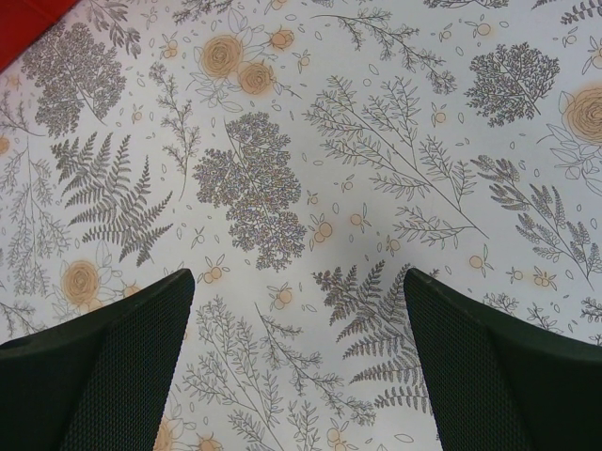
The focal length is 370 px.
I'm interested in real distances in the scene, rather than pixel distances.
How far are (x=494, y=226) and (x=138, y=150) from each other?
29.8cm

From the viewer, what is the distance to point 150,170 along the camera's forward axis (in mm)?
325

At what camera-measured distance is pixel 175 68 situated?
0.329 meters

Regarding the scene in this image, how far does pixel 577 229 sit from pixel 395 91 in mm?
157

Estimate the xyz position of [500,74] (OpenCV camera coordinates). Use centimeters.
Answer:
(14.3, -11.1, 26.2)

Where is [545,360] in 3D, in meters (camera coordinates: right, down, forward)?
(0.042, 0.023, 0.063)

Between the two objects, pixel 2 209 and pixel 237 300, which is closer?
pixel 237 300

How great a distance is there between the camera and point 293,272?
285 mm

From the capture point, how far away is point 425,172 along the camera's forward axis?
268 mm

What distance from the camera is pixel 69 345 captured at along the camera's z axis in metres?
0.074

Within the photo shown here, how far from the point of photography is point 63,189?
34.6 cm

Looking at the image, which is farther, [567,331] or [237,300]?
[237,300]

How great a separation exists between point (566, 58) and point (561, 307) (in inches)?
6.72

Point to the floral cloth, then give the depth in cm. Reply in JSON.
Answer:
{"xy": [310, 169], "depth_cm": 29.0}

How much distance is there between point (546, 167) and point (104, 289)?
0.362 metres

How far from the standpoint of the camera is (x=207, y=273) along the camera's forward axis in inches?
11.89

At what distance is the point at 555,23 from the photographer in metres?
0.257

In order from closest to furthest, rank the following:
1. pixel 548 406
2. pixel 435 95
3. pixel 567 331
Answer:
pixel 548 406
pixel 567 331
pixel 435 95
